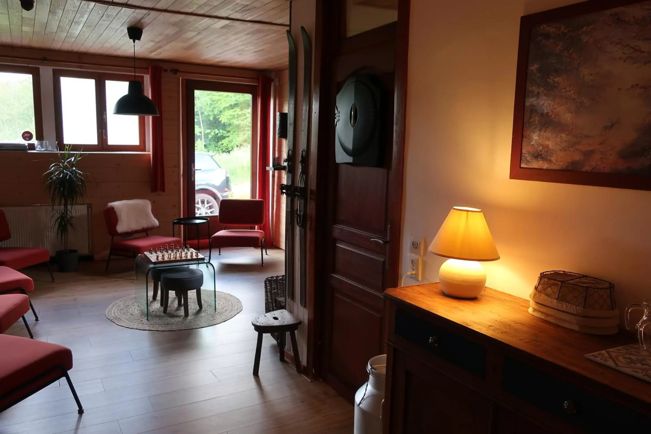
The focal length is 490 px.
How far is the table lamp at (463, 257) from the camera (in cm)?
185.7
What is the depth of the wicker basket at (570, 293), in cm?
153.7
